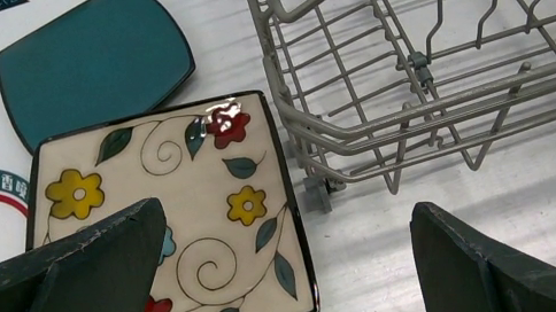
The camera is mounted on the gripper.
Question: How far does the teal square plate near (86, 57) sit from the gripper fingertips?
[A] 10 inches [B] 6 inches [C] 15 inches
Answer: [C] 15 inches

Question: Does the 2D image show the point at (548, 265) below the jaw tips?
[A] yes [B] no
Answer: [A] yes

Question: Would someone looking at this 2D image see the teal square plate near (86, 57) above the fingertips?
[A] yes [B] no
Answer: [A] yes

